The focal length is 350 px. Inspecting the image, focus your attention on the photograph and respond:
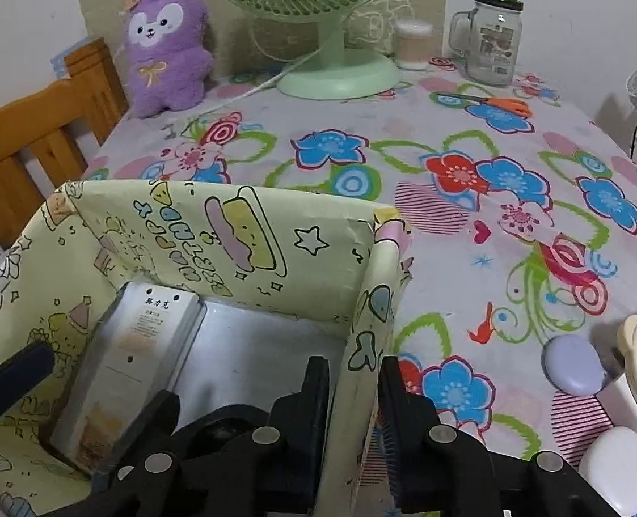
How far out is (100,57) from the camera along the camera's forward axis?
410 millimetres

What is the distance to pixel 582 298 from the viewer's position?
19.0 centimetres

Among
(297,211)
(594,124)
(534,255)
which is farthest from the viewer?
(594,124)

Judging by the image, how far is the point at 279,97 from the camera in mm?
425

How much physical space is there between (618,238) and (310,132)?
1.036 ft

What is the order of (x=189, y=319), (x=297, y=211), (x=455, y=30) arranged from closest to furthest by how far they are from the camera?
(x=297, y=211) < (x=189, y=319) < (x=455, y=30)

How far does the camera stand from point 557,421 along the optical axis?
14.4 cm

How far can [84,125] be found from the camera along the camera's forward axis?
0.51 meters

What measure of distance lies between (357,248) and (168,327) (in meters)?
0.12

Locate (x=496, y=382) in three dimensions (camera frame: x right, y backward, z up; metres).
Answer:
(0.097, -0.166, -0.068)

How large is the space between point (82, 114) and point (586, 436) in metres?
0.75

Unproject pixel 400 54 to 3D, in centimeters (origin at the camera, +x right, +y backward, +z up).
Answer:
(11.7, -45.6, 31.4)

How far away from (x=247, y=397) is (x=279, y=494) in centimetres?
11.7

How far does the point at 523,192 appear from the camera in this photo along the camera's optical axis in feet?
0.86

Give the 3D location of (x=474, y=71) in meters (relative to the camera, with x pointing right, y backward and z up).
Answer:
(0.217, -0.418, 0.276)

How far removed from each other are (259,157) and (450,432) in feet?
1.00

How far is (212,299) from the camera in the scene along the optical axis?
0.20 metres

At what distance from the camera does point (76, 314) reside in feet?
0.59

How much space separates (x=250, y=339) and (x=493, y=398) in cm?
13.9

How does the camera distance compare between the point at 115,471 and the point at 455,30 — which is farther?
the point at 455,30

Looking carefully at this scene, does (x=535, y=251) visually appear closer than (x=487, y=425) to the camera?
No

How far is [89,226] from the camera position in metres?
0.18

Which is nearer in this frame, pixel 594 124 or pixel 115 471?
pixel 115 471
